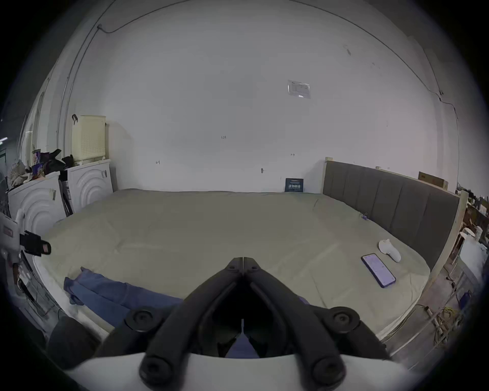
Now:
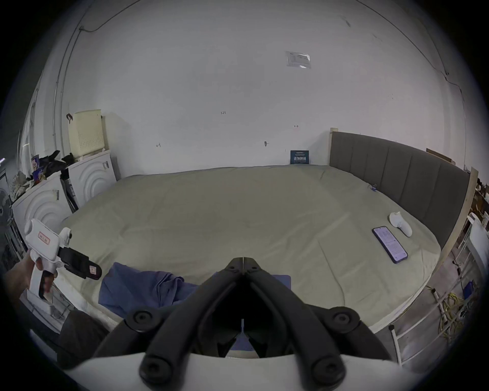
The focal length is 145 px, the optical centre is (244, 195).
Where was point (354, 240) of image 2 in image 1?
[343, 267]
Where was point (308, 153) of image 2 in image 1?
[302, 181]
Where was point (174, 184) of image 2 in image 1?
[170, 203]
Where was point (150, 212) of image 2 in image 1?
[146, 229]
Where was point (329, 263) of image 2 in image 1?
[318, 289]
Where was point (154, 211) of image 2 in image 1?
[150, 229]
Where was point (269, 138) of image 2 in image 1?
[265, 165]
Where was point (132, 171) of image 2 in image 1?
[129, 184]
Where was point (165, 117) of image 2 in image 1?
[167, 135]
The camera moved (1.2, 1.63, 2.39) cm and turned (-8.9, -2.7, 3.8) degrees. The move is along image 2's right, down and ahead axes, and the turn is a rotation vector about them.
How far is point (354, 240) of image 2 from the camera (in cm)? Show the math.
In image 1: (343, 267)
Lens distortion: too large to triangulate
Estimated depth ≈ 34.6 cm
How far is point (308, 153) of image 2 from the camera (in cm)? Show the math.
In image 1: (302, 181)
Lens distortion: too large to triangulate
Estimated depth ≈ 117.5 cm
